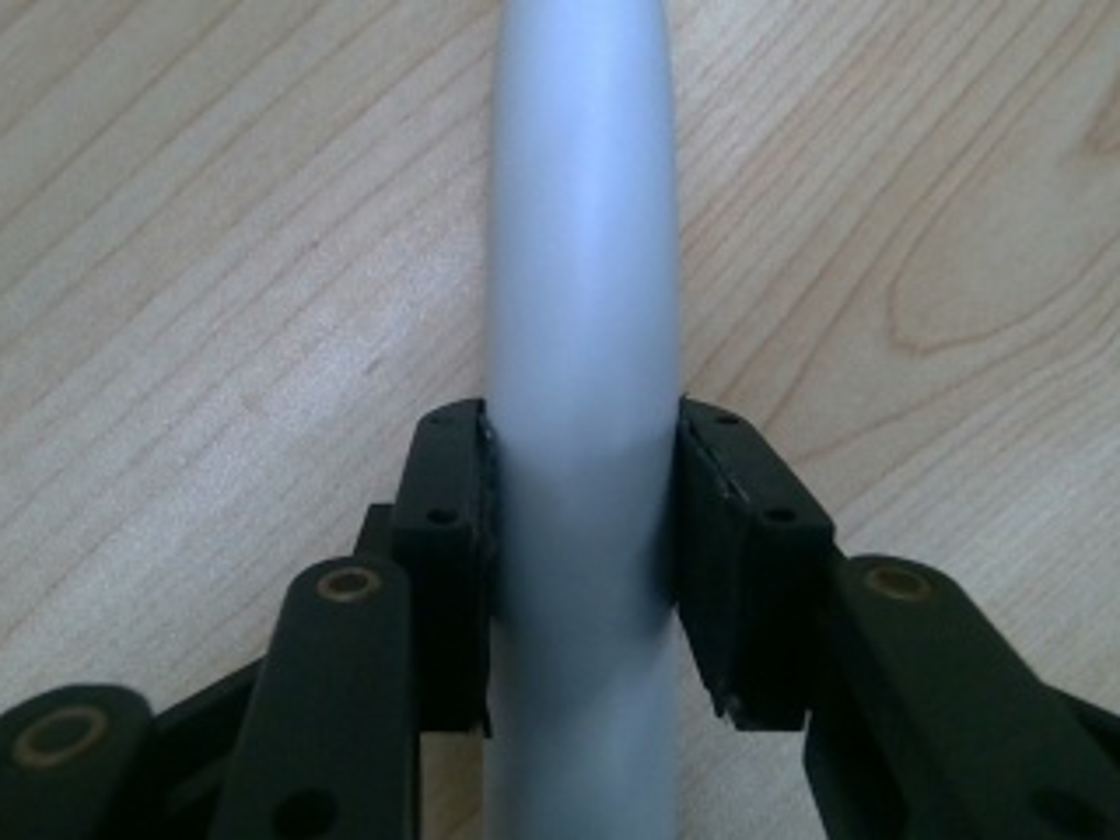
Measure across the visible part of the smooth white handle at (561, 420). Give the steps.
Physical span ≈ 2.0 cm
Endpoints: (495, 420), (673, 420)
Span in pixels = 673 - 495 = 178 px
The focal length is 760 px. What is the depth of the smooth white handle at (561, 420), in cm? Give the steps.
Distance from the camera = focal length × physical span / span in pixels = 760 × 2.0 / 178 = 8.5 cm
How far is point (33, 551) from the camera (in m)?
0.110
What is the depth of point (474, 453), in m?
0.083
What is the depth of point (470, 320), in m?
0.111
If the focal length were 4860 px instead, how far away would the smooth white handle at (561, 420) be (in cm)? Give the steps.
Distance from the camera = focal length × physical span / span in pixels = 4860 × 2.0 / 178 = 54.6 cm
